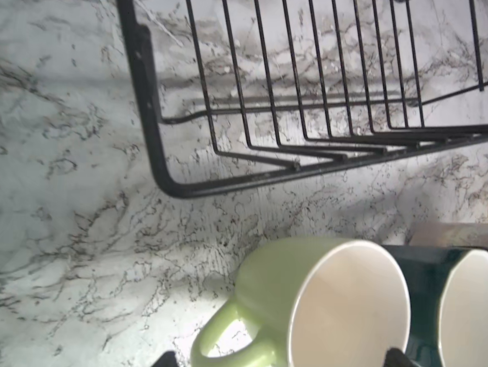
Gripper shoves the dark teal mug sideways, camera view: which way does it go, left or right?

right

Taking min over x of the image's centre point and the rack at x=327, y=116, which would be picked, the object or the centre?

the centre

